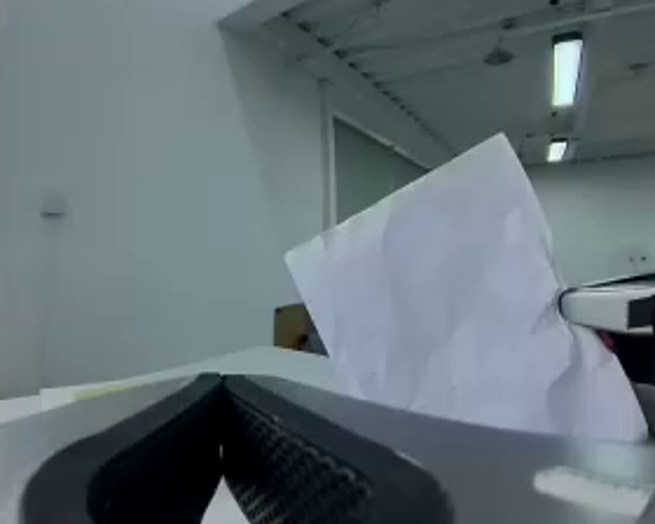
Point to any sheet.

(454, 309)

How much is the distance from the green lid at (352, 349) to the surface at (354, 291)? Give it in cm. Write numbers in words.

not found

